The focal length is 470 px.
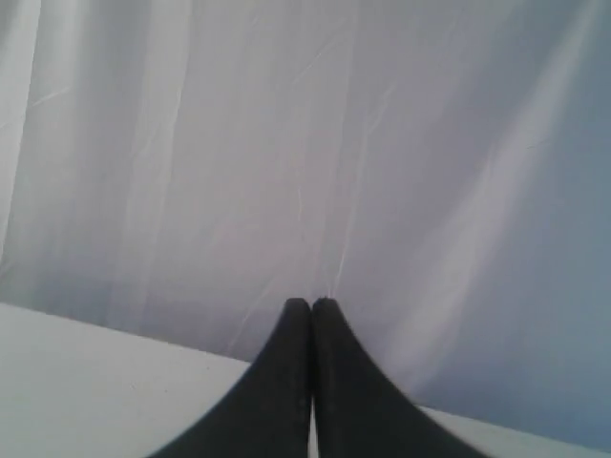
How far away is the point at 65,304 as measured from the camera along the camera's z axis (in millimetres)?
737

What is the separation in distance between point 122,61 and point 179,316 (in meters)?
0.389

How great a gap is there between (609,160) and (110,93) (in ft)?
2.335

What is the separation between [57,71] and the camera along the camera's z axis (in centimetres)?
70.8

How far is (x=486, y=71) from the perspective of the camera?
2.117 feet

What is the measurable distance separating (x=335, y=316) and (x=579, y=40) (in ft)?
2.234

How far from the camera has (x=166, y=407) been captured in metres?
0.543

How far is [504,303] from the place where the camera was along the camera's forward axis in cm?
67.0

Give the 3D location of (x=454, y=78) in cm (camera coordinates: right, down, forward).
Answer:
(20.7, -17.7, 64.9)

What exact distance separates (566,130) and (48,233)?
76.8 centimetres

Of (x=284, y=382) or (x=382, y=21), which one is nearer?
(x=284, y=382)

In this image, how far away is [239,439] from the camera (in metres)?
0.062

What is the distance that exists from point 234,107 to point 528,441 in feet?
2.118

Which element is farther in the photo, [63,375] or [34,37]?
[34,37]

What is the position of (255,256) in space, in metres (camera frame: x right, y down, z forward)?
(-0.073, 0.072, 0.698)

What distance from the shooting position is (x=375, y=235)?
67.6 centimetres

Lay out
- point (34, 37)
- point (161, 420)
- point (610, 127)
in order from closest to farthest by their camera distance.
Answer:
point (161, 420) < point (610, 127) < point (34, 37)

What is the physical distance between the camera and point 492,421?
688mm

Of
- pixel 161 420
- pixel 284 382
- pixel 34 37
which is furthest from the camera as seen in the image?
pixel 34 37

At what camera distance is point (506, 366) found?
0.679 metres

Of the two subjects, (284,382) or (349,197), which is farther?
(349,197)

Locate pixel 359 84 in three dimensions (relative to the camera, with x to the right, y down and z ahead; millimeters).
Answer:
(78, -174, 663)

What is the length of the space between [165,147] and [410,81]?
0.366 meters
